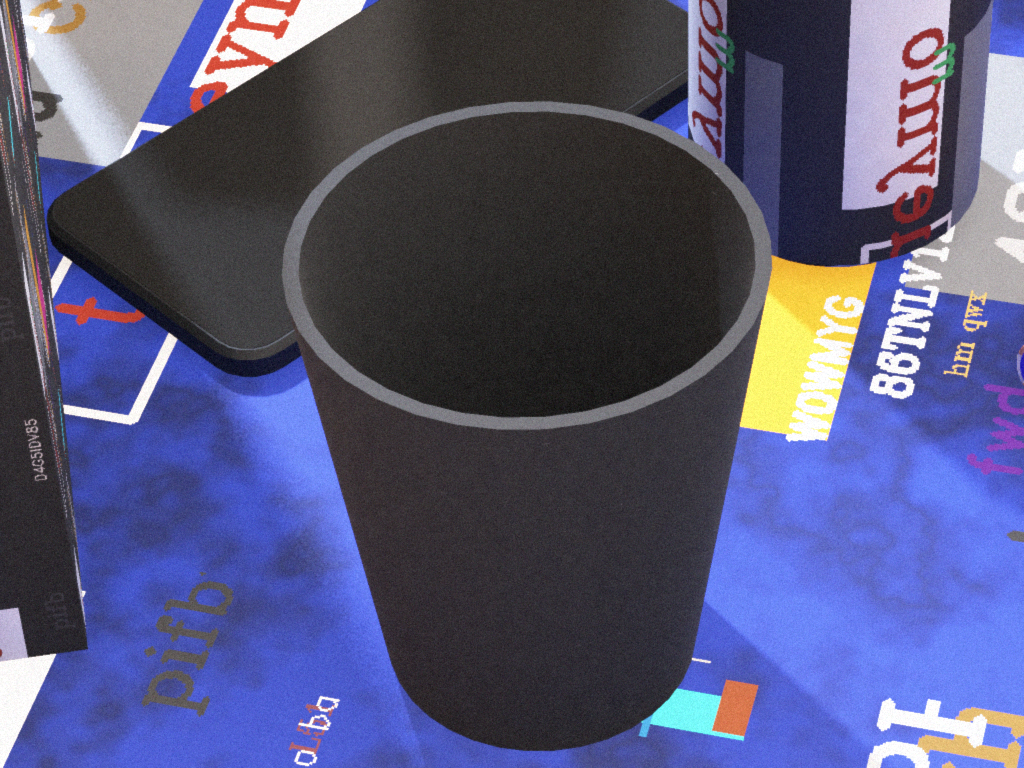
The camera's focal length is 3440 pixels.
Which is closer to the camera if you compare the phone at (310, 111) and the point at (11, 306)? Answer in JSON. Answer: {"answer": "point at (11, 306)"}
Which is closer to the camera if you compare the point at (303, 167) and the point at (680, 198)? Answer in JSON. Answer: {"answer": "point at (680, 198)"}
Which is closer to the camera if you compare the point at (599, 409) and the point at (700, 11)? Answer in JSON. Answer: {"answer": "point at (599, 409)"}
distance from camera to the cup at (532, 315)? Report lengths in centimeters. Answer in JSON. Answer: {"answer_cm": 67.8}
distance camera the point at (480, 609)
Report lengths in centimeters. Answer in JSON. Answer: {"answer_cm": 63.3}
What is the depth value of the point at (699, 287)? Report lengths in centimeters. Answer in JSON. Answer: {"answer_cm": 65.2}
Can you estimate how far the cup at (532, 315) is from the point at (480, 609)? Report lengths in centimeters. Answer in JSON. Answer: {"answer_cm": 7.2}
